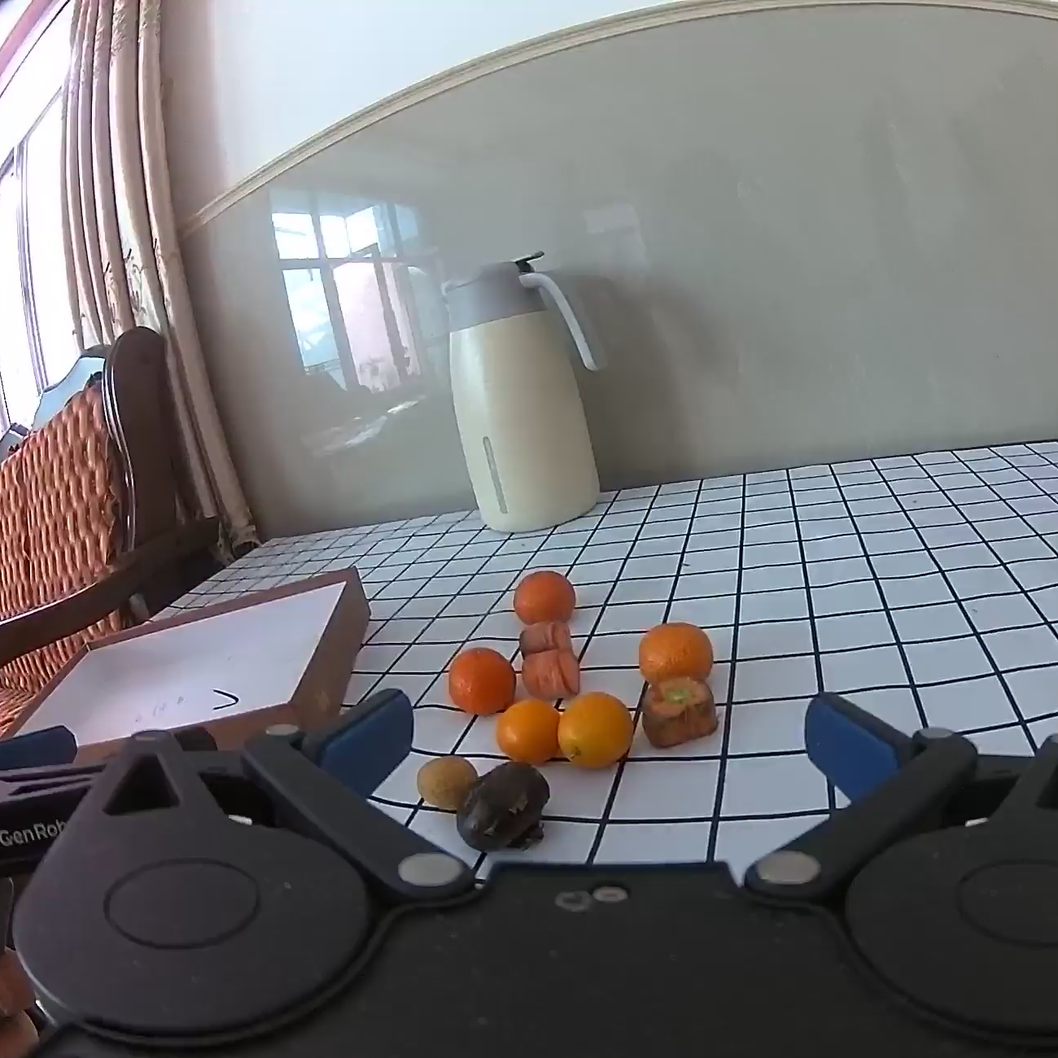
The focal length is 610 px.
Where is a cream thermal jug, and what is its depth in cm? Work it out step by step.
Location: (528, 453)
Edge pixels: (455, 407), (576, 384)
Size in the image = √((576 − 455)² + (407 − 384)²) = 123 px
Physical size ≈ 12.6 cm
Distance = focal length × physical size ÷ size in the image = 610 × 12.6 ÷ 123 = 62.5 cm
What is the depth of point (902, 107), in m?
0.473
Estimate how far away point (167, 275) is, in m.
0.689
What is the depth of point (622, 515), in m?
0.609
